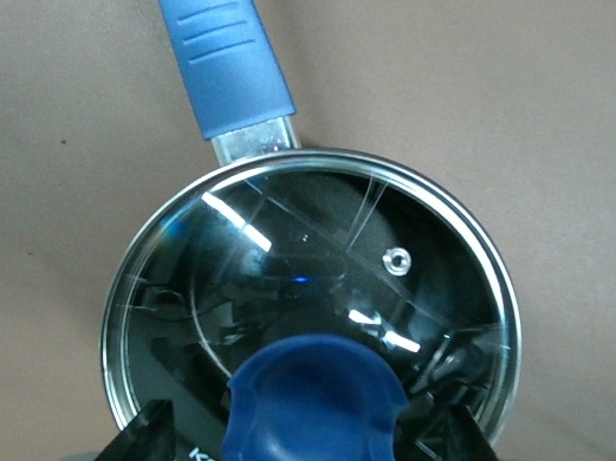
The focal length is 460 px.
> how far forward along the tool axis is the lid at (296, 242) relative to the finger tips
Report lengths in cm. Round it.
Approximately 3 cm.
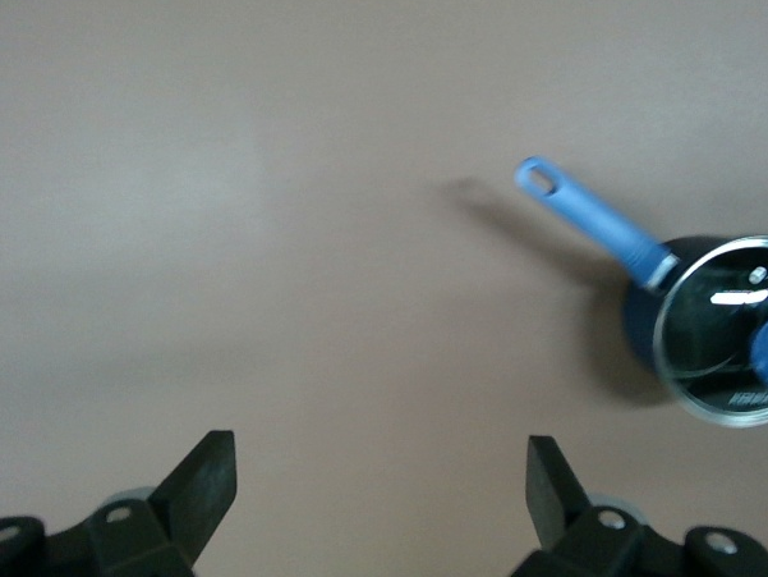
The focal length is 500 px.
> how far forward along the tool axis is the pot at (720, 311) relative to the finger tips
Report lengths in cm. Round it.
Approximately 30 cm.
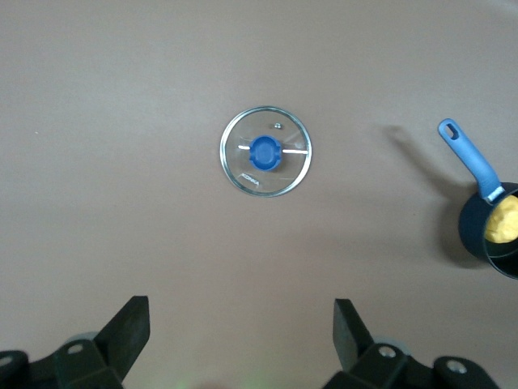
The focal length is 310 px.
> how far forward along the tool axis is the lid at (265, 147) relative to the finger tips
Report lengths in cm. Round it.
Approximately 40 cm.
